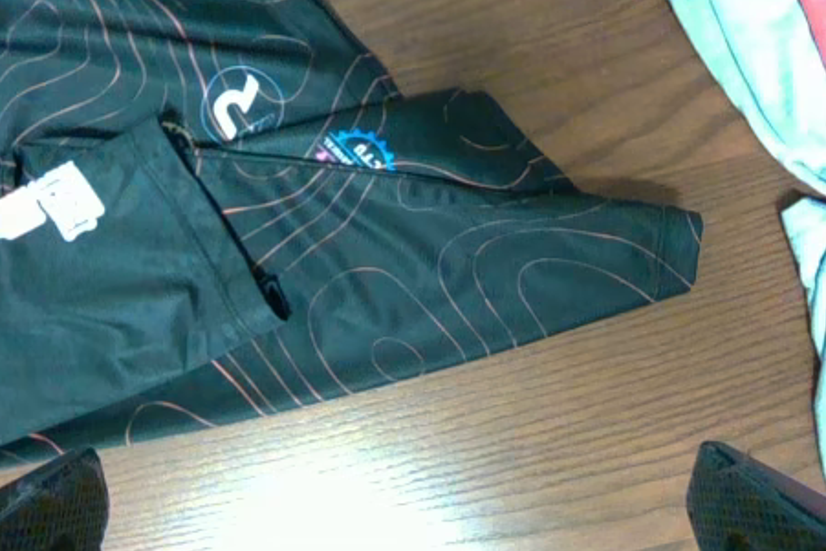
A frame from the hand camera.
[INFO] Euclidean distance to the black fabric at (436, 249) from fingertips: 21.8 centimeters
